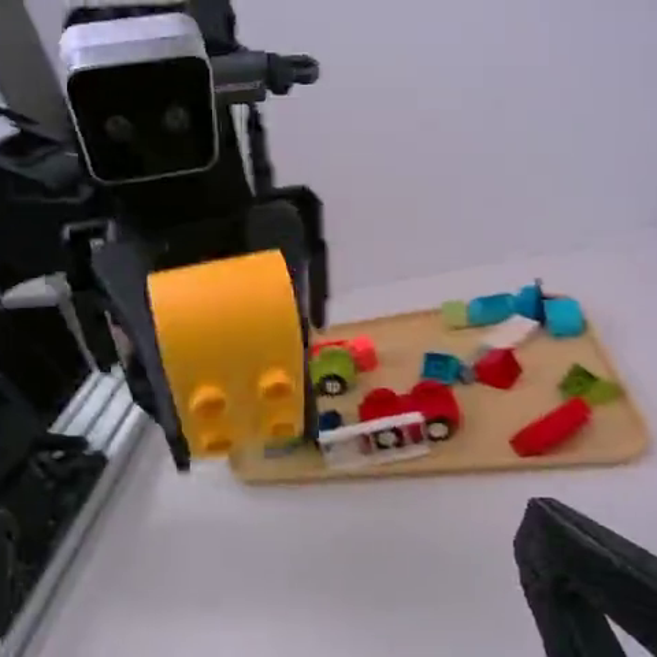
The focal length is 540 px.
- If I wanted my jaws lined up with the yellow block, how far would I slide sideways? No need to be exact. Tell me briefly.
- About 1cm to the left.
- Please tell me the depth of the yellow block as seen from the camera. No need to be exact. Answer in a sentence.
- The yellow block sits about 12cm away.
